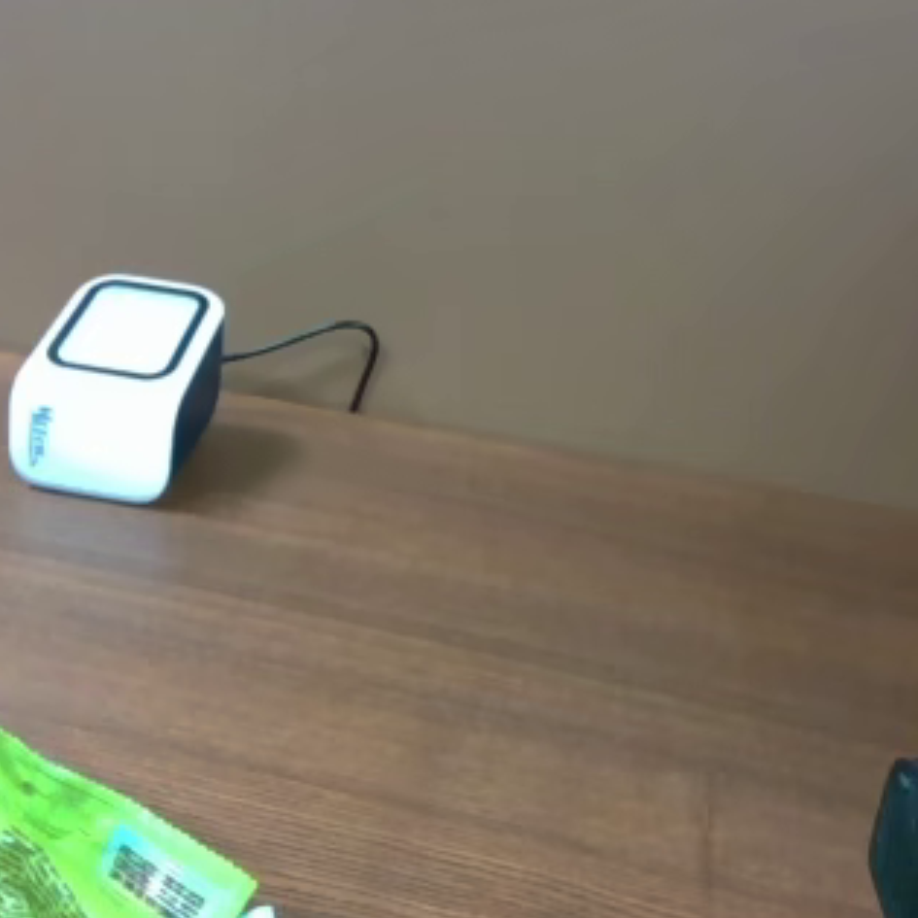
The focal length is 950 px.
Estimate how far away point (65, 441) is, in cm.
48.8
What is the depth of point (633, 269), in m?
0.576
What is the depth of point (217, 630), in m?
0.413
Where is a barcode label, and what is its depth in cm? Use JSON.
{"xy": [147, 878], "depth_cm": 26.4}
